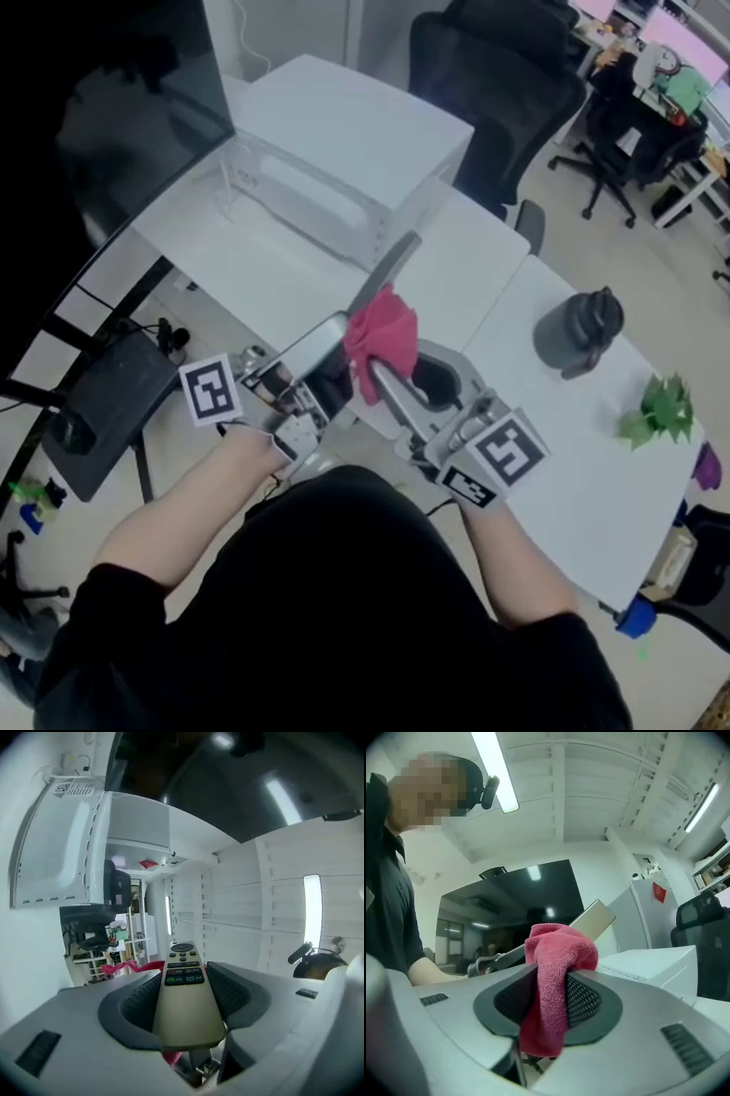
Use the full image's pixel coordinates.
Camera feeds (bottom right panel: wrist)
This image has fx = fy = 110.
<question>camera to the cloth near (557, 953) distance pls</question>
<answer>Roughly 9.5 cm.</answer>
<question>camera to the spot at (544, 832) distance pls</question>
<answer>Roughly 155.2 cm.</answer>
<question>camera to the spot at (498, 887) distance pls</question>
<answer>Roughly 72.0 cm.</answer>
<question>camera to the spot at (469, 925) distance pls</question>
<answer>Roughly 65.7 cm.</answer>
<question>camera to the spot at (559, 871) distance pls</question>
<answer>Roughly 69.4 cm.</answer>
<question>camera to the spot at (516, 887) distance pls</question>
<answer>Roughly 70.0 cm.</answer>
